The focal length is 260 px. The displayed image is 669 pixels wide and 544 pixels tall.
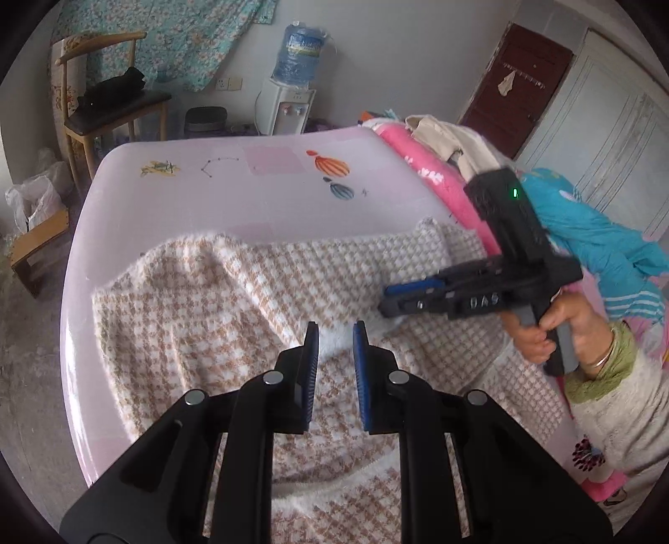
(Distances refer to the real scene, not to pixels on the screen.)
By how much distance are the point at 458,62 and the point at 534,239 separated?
8.579 feet

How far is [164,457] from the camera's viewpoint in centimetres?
4.3

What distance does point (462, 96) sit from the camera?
2.04 m

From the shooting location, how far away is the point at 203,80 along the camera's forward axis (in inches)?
39.67

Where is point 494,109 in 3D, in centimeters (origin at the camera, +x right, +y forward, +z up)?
(165.5, 192.6, 165.1)

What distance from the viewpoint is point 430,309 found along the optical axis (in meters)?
0.20

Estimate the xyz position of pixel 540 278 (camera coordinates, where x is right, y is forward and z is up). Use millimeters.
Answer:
(148, 143, -8)

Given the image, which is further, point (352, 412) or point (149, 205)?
point (149, 205)

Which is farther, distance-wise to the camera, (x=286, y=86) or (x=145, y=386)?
(x=286, y=86)

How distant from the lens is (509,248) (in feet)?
0.59

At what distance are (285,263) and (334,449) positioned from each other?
15.4cm

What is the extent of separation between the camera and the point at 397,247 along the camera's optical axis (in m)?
0.28

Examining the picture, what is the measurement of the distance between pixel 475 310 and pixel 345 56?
6.053 feet

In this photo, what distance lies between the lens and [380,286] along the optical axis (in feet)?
0.80

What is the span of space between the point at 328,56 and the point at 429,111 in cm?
126.9

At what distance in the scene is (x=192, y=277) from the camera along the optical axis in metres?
0.20

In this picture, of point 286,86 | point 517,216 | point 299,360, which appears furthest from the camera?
point 286,86

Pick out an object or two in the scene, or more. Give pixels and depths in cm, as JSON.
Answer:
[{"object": "bed", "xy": [176, 201], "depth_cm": 27.3}, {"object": "sweater", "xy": [234, 301], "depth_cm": 19.1}]
